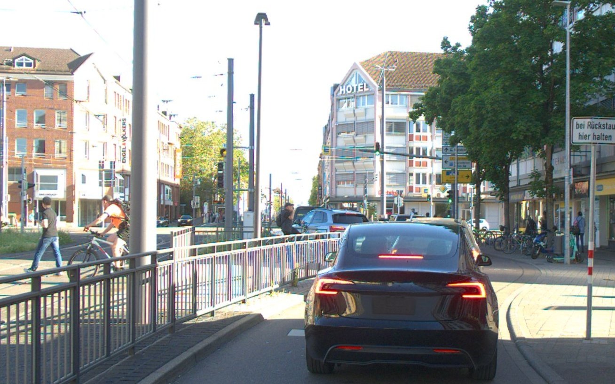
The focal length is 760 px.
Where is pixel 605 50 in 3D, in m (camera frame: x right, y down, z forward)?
(12.04, -5.47, 30.18)

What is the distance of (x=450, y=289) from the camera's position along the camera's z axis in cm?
656

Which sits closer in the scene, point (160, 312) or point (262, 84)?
point (160, 312)

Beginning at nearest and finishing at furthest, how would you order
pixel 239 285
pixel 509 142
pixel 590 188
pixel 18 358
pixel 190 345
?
1. pixel 18 358
2. pixel 190 345
3. pixel 239 285
4. pixel 509 142
5. pixel 590 188

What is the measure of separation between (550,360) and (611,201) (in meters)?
30.2

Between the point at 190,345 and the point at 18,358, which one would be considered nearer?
the point at 18,358

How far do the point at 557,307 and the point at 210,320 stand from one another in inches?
237

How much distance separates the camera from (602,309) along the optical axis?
1222 centimetres

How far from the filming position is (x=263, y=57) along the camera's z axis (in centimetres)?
1302

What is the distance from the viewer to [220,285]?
10443mm

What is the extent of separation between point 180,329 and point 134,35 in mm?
3597

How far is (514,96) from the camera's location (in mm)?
33165

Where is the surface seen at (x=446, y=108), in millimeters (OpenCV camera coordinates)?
(6825, -3944, 37129)

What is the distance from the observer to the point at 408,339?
21.2 feet

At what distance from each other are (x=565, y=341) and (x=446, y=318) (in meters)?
3.31

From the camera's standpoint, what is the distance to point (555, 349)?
853 cm

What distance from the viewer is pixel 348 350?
653 centimetres

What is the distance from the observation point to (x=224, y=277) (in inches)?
419

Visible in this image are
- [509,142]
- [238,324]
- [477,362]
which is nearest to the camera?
[477,362]

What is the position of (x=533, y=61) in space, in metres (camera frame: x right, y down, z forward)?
(9.12, -5.02, 30.31)

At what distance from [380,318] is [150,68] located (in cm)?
497

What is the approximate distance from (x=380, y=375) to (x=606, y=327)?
15.5 ft

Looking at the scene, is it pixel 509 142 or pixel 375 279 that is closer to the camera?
pixel 375 279
